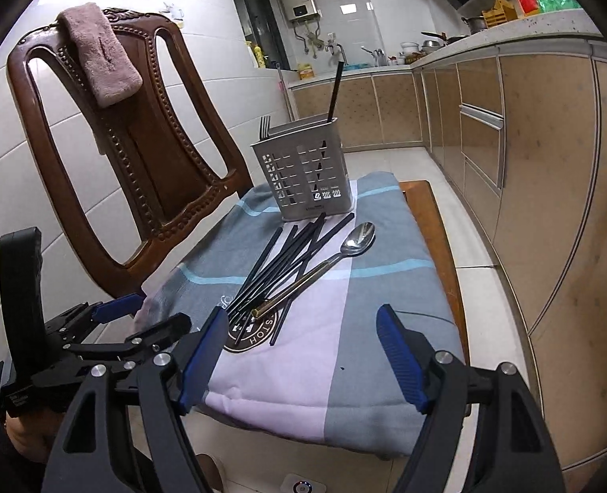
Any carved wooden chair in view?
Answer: Yep
